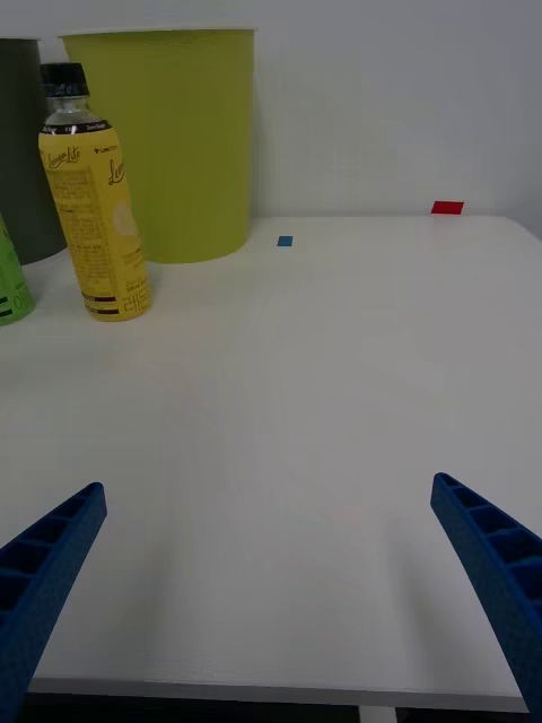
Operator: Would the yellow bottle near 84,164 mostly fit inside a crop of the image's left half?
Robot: Yes
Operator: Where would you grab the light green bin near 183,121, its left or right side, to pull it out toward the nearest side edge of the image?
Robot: Left
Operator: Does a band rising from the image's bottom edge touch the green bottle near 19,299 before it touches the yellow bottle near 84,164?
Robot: Yes
